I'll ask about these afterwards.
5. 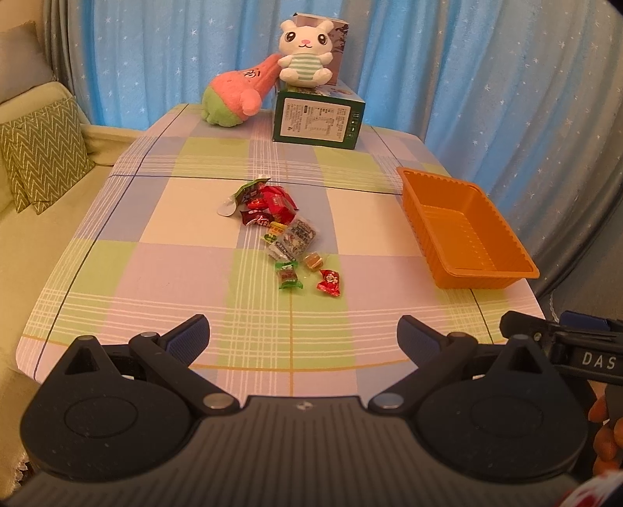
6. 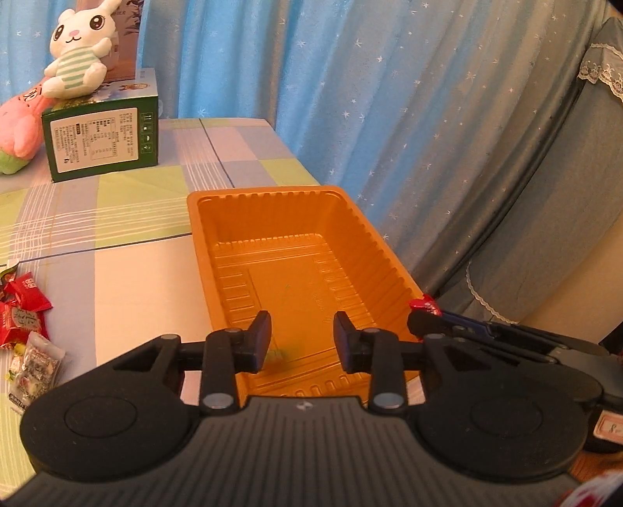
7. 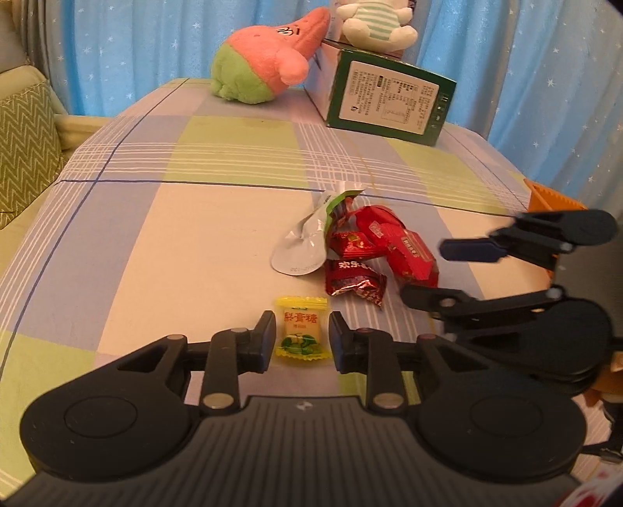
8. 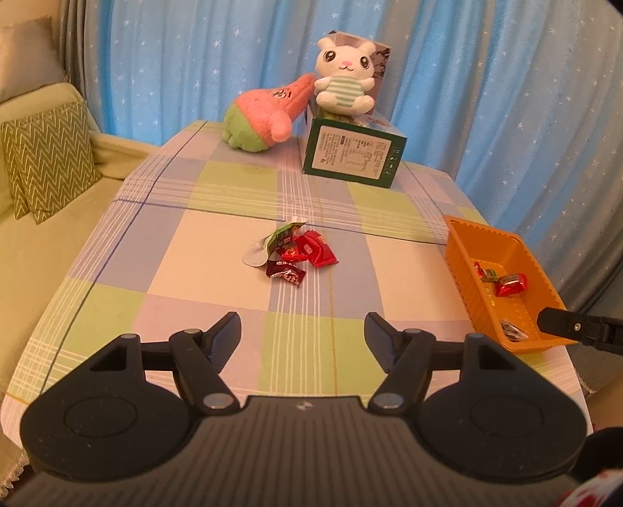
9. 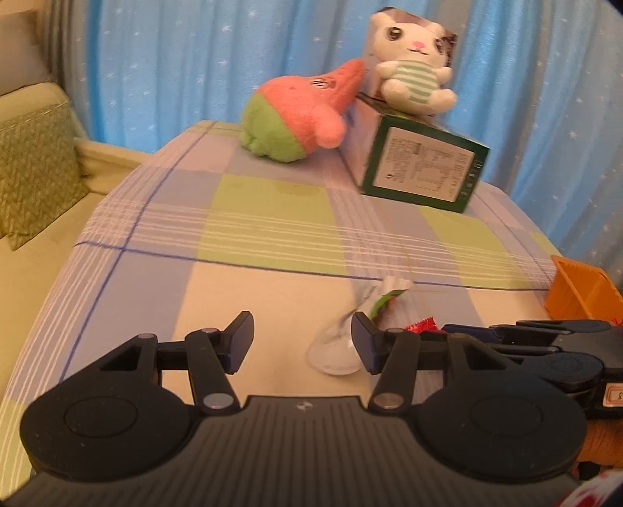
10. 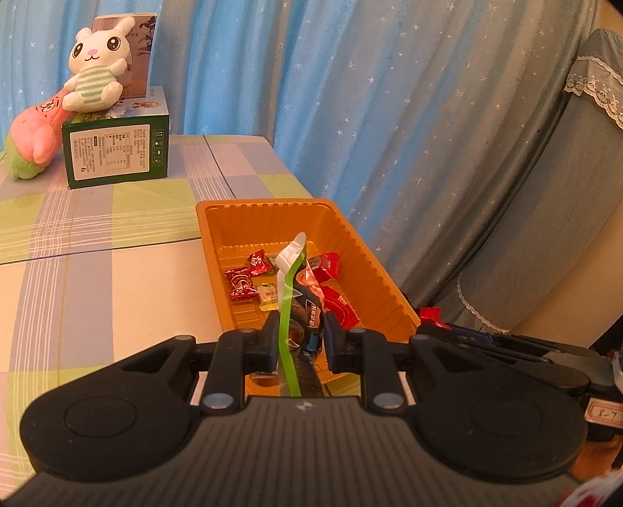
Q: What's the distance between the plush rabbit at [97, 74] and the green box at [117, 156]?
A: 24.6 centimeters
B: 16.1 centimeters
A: B
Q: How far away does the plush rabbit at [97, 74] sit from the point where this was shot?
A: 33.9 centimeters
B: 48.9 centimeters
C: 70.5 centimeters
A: A
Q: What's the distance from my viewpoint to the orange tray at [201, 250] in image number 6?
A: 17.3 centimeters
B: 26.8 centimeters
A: B
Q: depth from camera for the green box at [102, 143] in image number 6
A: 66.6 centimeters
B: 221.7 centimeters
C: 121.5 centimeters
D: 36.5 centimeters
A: D
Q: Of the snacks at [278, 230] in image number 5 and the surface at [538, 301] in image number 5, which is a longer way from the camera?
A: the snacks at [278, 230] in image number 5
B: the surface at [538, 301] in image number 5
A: B
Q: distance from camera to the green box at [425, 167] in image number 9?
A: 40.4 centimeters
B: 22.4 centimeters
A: A
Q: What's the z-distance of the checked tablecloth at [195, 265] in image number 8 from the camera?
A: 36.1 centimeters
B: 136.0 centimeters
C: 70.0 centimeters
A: A
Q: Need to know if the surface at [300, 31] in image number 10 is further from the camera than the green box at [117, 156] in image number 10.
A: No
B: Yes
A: B
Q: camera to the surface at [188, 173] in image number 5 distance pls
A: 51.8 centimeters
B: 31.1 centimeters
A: A
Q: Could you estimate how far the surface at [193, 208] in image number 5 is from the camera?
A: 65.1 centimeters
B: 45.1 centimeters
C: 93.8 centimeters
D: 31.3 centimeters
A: B
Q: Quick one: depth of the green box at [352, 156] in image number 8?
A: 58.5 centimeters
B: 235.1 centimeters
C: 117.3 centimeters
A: A
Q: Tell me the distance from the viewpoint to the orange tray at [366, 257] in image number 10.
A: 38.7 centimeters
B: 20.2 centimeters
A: A
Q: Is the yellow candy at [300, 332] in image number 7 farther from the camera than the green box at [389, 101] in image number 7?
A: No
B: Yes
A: A
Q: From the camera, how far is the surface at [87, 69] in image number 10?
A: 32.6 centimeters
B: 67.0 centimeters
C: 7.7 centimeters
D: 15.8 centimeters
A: A
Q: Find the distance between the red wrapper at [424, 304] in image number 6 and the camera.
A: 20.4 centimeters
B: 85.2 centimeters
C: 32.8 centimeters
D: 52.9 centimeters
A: A
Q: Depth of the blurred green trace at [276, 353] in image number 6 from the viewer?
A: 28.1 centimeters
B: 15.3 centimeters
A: A
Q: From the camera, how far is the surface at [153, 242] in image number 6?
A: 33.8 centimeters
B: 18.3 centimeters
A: A
